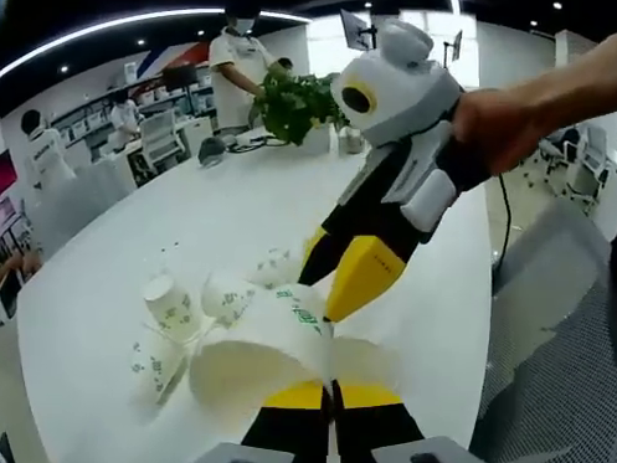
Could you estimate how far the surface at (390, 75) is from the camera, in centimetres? 13.9 cm.
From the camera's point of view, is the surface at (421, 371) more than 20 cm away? yes
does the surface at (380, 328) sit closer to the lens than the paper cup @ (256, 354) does no
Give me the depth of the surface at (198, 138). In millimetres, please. Approximately 2913 mm.
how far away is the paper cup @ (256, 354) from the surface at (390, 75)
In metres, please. That's roughly 0.170 m.
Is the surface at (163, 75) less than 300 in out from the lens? yes
